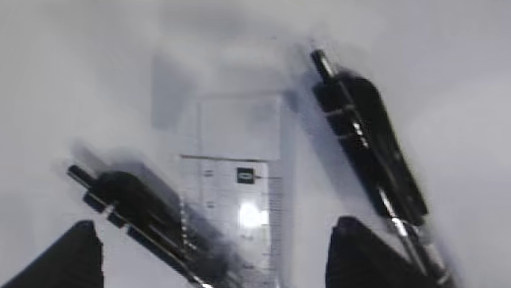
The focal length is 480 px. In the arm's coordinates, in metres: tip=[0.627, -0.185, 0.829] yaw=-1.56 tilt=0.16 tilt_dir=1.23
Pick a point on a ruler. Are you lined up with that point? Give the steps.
Ruler: at (234, 193)
Spot straight below the gripper: (220, 194)
Offset right in the picture ≈ 0.004 m
Offset up in the picture ≈ 0.000 m
Picture right, in the arm's axes = (cos(yaw), sin(yaw)) = (cos(-1.56), sin(-1.56)) = (0.011, -1.000)
Picture up, in the arm's axes = (-sin(yaw), cos(yaw)) = (1.000, 0.011)
Move = offset right * picture right + offset up * picture up = 0.004 * (0.011, -1.000) + 0.000 * (1.000, 0.011) = (0.000, -0.004) m
Goal = tip + move = (0.627, -0.185) + (0.000, -0.004) = (0.627, -0.189) m
Length of the move = sqrt(0.000^2 + (-0.004)^2) = 0.004 m
Lined up (within 0.02 m)? 0.004 < 0.02, so yes
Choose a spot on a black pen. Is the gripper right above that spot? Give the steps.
Black pen: at (350, 101)
Spot straight below the gripper: (220, 194)
Offset right in the picture ≈ 0.035 m
Offset up in the picture ≈ 0.027 m
Picture right, in the arm's axes = (cos(yaw), sin(yaw)) = (cos(-1.56), sin(-1.56)) = (0.011, -1.000)
Picture up, in the arm's axes = (-sin(yaw), cos(yaw)) = (1.000, 0.011)
Move = offset right * picture right + offset up * picture up = 0.035 * (0.011, -1.000) + 0.027 * (1.000, 0.011) = (0.027, -0.035) m
Goal = tip + move = (0.627, -0.185) + (0.027, -0.035) = (0.654, -0.220) m
Length of the move = sqrt(0.027^2 + (-0.035)^2) = 0.044 m
Lined up (within 0.02 m)? 0.044 >= 0.02, so no
